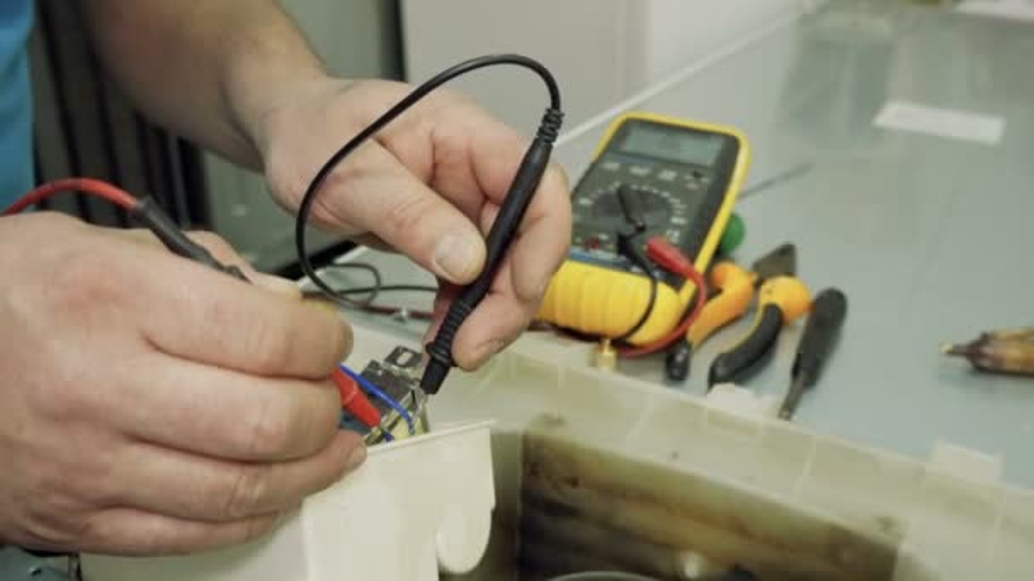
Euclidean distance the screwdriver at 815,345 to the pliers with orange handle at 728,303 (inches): 2.8
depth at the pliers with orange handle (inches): 41.0
